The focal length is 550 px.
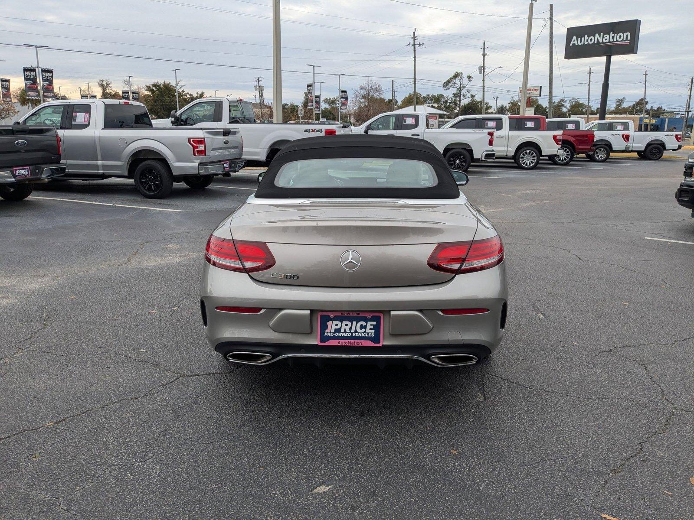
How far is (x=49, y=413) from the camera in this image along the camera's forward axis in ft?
10.5

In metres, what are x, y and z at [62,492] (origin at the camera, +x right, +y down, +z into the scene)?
(-1.30, 1.06, 2.51)

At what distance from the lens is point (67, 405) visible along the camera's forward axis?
3.30 m

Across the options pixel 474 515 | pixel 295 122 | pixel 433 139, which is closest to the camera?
pixel 474 515

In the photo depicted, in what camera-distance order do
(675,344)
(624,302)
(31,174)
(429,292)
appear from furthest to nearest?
(31,174) > (624,302) > (675,344) > (429,292)

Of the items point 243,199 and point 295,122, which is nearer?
point 243,199

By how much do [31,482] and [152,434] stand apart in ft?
1.96

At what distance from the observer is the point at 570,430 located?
305 cm

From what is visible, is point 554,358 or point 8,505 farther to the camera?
point 554,358

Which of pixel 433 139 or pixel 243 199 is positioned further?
pixel 433 139

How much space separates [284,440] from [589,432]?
1668mm

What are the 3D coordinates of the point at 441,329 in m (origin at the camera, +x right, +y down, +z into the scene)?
(0.51, 0.38, 2.99)

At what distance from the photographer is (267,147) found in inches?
583

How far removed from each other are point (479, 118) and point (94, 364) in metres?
18.0

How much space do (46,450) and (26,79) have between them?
58.4m

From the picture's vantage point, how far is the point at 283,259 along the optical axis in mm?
2996

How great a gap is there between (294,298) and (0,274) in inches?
191

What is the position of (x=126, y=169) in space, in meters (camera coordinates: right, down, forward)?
(-4.78, -1.96, 11.90)

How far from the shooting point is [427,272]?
297 centimetres

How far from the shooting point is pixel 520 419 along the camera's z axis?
3.16m

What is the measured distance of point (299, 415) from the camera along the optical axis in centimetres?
322

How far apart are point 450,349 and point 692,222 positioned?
8970mm

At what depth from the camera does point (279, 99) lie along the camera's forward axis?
21234 mm
